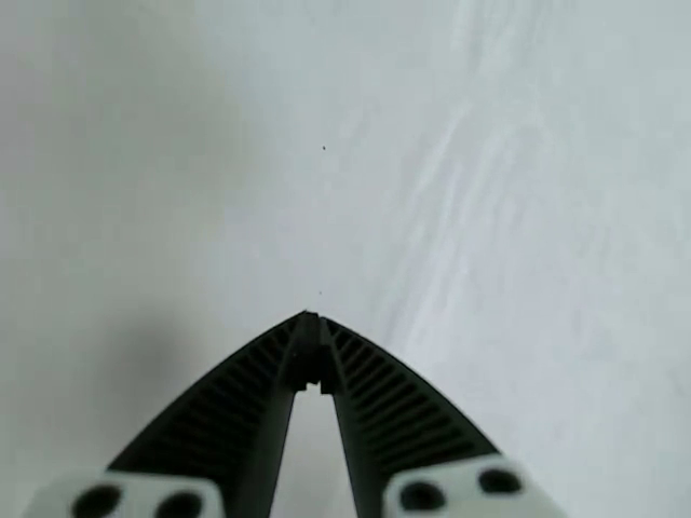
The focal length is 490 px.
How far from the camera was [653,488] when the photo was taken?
8.01 inches

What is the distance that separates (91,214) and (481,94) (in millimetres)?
177

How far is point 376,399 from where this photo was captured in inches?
3.85

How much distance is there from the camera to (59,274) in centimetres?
22.4

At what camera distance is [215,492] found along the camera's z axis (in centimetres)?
7.3

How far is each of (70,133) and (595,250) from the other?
0.757ft

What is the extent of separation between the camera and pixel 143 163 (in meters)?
0.22

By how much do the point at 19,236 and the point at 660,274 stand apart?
0.28m

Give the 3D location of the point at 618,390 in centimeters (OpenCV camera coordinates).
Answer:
(11.2, 5.3, 20.2)

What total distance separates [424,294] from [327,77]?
10.0 centimetres

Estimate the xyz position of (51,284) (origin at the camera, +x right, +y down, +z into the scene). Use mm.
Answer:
(-135, 11, 225)

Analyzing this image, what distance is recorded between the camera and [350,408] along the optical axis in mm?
96

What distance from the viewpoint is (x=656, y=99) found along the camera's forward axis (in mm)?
193

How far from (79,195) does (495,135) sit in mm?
183

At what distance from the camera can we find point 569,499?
0.21 metres

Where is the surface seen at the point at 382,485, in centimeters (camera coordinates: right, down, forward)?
(0.6, 3.5, 7.7)

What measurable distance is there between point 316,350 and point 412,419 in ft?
0.12

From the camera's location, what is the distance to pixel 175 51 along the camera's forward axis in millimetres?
211
